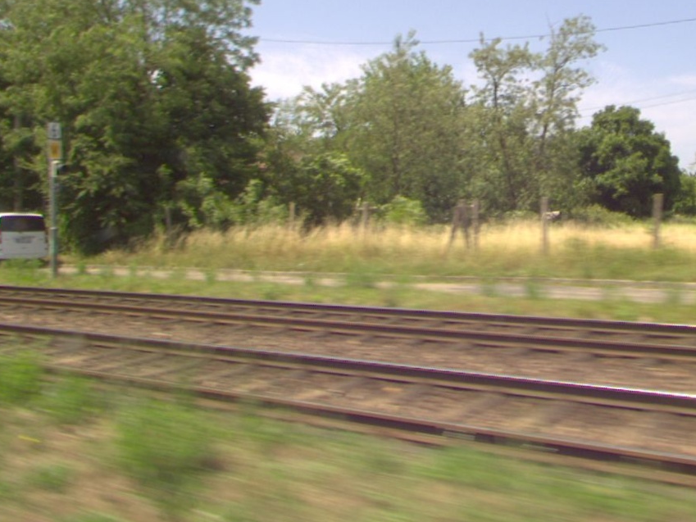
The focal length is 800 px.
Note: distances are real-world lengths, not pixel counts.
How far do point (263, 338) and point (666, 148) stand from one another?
6280cm

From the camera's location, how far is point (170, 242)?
1167 inches

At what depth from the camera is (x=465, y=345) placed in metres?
9.03

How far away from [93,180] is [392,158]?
1604cm

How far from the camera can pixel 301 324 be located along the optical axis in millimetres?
10898

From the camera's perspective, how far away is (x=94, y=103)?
30809 mm

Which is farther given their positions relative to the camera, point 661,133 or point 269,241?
point 661,133

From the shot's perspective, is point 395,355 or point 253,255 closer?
point 395,355

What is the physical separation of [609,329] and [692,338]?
106 cm

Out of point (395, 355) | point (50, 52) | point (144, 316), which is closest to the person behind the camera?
point (395, 355)

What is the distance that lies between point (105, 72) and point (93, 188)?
4.00 m

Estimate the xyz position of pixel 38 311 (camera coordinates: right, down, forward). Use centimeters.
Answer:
(-496, 77, 1420)

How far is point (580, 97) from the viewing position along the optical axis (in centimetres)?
4899

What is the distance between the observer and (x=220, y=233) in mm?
27843

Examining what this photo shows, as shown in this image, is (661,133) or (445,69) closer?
(445,69)

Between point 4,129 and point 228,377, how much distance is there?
30.7m

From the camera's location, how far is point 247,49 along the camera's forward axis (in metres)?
31.9

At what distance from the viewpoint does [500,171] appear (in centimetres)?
4972

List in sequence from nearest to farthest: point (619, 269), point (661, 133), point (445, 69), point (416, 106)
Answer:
1. point (619, 269)
2. point (416, 106)
3. point (445, 69)
4. point (661, 133)

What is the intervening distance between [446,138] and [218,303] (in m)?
33.4

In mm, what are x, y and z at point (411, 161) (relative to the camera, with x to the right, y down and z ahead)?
(3418, -5105, 42547)

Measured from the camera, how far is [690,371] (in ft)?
23.2

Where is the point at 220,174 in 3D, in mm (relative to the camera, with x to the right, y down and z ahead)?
(-4715, -3185, 31798)
